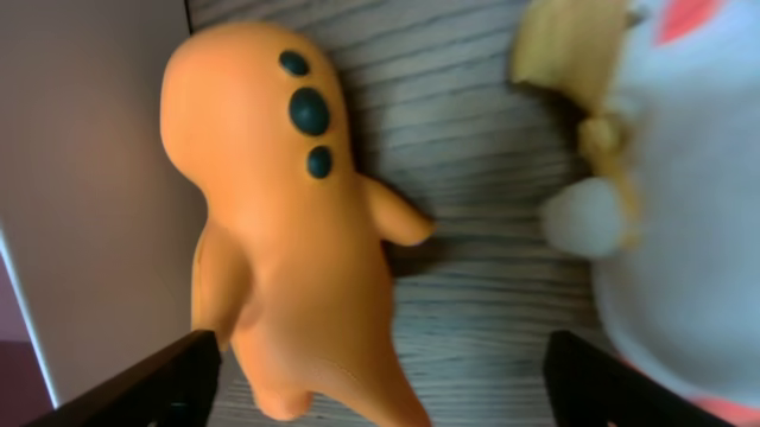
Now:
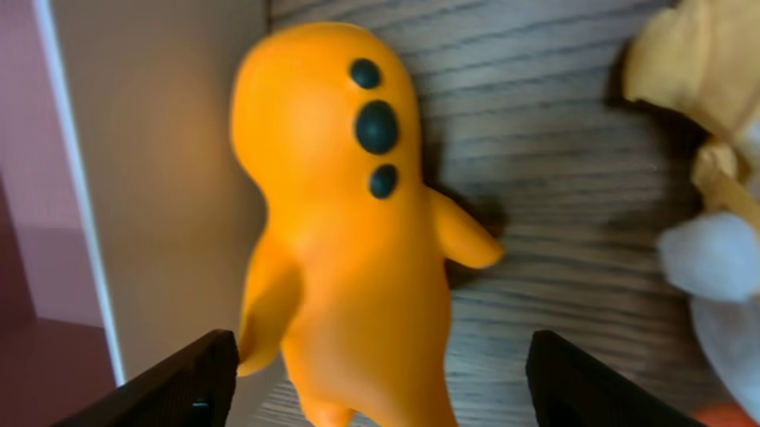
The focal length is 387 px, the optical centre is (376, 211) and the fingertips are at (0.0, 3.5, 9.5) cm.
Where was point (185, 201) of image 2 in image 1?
[112, 207]
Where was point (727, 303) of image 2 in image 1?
[602, 258]
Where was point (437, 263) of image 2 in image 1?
[374, 244]
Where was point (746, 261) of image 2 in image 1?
[606, 218]
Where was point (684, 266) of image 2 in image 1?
[561, 229]
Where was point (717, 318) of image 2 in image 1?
[608, 275]
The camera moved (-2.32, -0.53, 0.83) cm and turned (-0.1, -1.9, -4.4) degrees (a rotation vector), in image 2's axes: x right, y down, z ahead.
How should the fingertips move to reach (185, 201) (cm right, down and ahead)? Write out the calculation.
In image 1: (112, 207)
Lens distortion: small
Corrected for the turn = (112, 207) rotated by (0.1, 1.9, 4.4) degrees = (131, 187)
Shift in x = 131 - 185 = -54 px
Pixels from centre = 131 - 376 = -245 px
Depth = (focal length * move right - pixels from centre * move ahead) / shift = (387 * (-2.32) - (-245) * 0.83) / (-54) = (-897.84 - (-203.35)) / (-54) = -694.49 / (-54) = 12.9 cm
Right of the camera = (x - centre x) * depth / focal length = (185 - 376) * 12.9 / 387 = -6.4 cm
Down from the camera = (y - centre y) * depth / focal length = (201 - 211) * 12.9 / 387 = -0.3 cm
Offset = (right, down, depth) - fingertips = (-6.4, -0.3, 12.9) - (0.0, 3.5, 9.5) = (-6.4, -3.8, 3.4) cm
Between the fingers? no
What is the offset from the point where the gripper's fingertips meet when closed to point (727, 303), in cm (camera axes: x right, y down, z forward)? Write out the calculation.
In image 1: (602, 258)
Lens distortion: small
Corrected for the turn = (602, 258) rotated by (0.1, 1.9, 4.4) degrees = (615, 276)
Shift in x = 615 - 727 = -112 px
Pixels from centre = 615 - 376 = 239 px
Depth = (focal length * move right - pixels from centre * move ahead) / shift = (387 * (-2.32) - 239 * 0.83) / (-112) = (-897.84 - 198.37) / (-112) = -1096.21 / (-112) = 9.8 cm
Right of the camera = (x - centre x) * depth / focal length = (727 - 376) * 9.8 / 387 = 8.9 cm
Down from the camera = (y - centre y) * depth / focal length = (303 - 211) * 9.8 / 387 = 2.3 cm
Offset = (right, down, depth) - fingertips = (8.9, 2.3, 9.8) - (0.0, 3.5, 9.5) = (8.9, -1.2, 0.3) cm
Between the fingers? no
